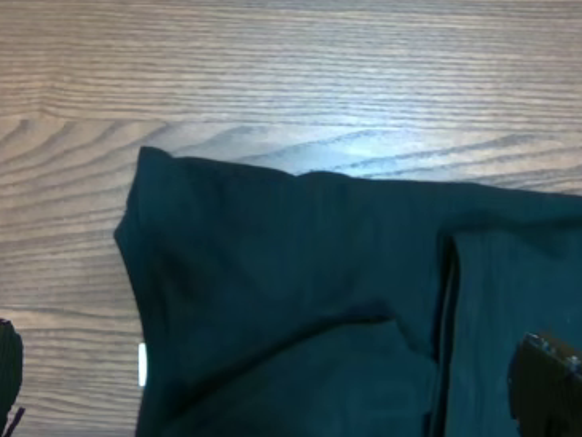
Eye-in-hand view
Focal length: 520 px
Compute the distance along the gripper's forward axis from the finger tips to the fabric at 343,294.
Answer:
Roughly 18.3 centimetres.
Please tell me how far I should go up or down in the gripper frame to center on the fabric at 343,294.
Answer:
13.9 centimetres down.
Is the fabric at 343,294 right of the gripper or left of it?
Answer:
Right.
